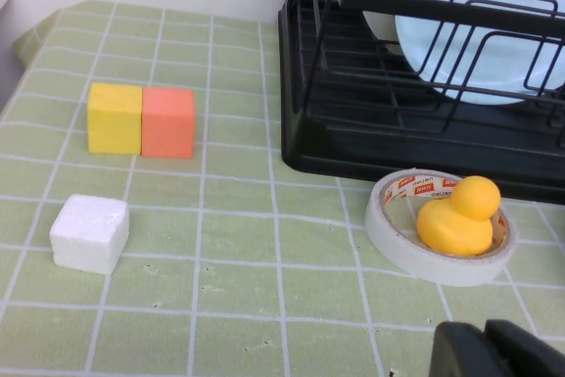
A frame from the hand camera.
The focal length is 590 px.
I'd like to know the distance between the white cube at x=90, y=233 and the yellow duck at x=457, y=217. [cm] 23.2 cm
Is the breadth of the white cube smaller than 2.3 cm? no
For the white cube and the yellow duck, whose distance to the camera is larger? the yellow duck
